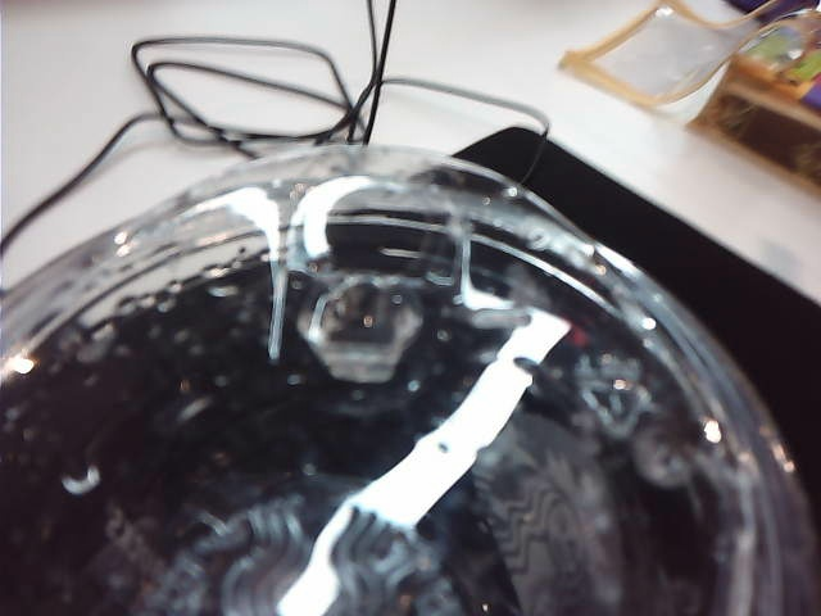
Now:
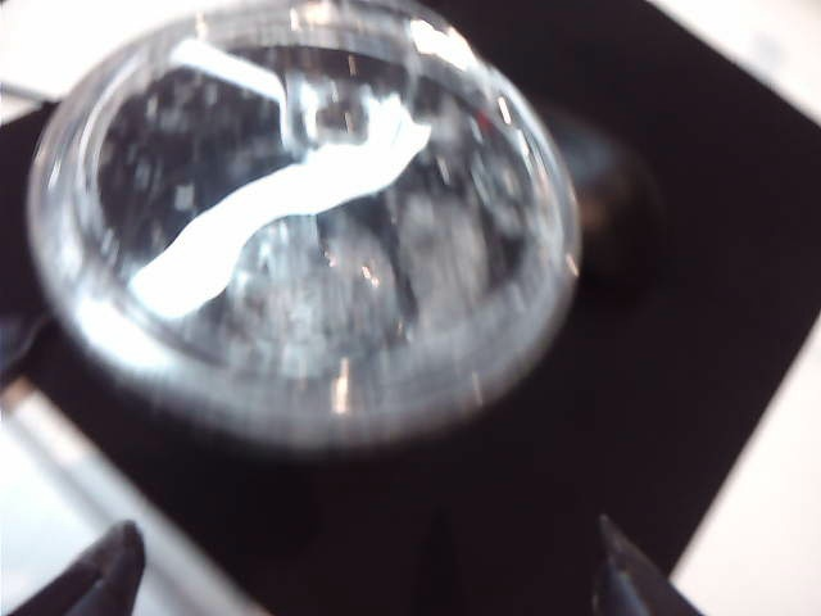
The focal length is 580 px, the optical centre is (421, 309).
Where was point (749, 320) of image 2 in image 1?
out of view
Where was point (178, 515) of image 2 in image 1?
out of view
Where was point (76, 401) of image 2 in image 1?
out of view
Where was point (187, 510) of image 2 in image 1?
out of view
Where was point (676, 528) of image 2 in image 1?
out of view
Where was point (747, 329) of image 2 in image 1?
out of view
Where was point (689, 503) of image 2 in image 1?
out of view
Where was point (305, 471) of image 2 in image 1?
out of view
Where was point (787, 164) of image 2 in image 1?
out of view
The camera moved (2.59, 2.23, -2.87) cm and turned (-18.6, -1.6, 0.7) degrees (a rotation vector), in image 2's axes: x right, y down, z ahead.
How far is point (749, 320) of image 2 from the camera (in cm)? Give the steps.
In image 1: out of view, so can't triangulate
Depth ≈ 25.0 cm
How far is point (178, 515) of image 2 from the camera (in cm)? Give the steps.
In image 1: out of view, so can't triangulate
Depth ≈ 17.2 cm
